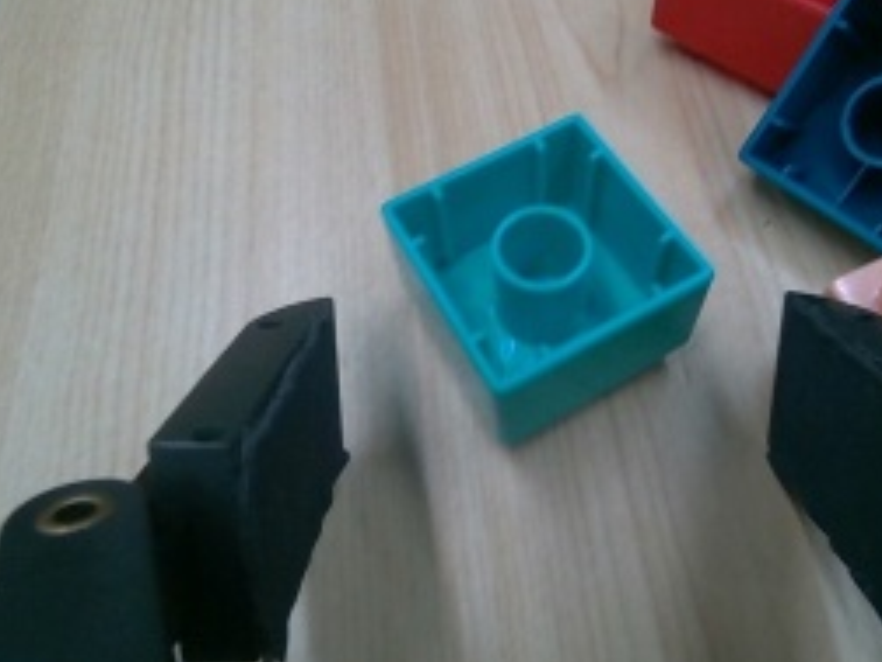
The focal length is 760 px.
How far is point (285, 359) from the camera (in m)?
0.077
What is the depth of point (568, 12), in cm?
15.2
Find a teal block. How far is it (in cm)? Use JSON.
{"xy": [544, 292], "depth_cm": 9.5}
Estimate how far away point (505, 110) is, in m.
0.140
